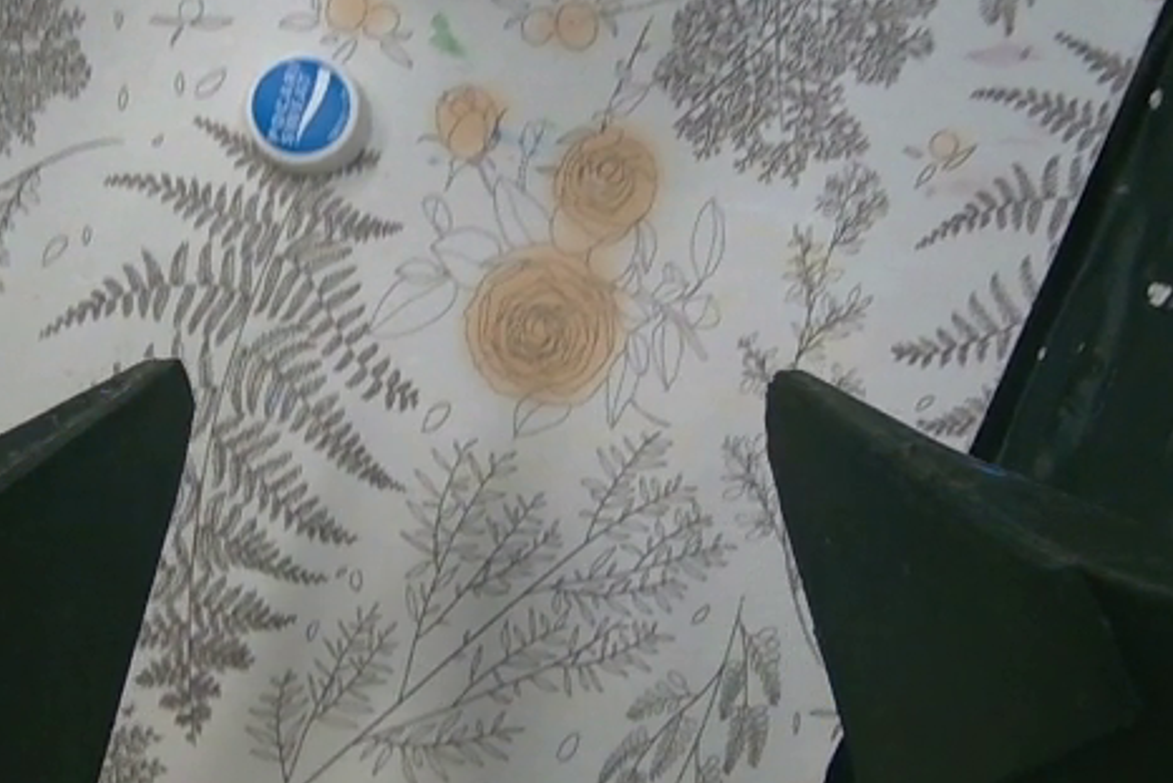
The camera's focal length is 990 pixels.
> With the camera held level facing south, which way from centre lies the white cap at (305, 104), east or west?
east
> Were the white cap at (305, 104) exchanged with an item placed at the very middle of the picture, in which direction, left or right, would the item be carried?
left
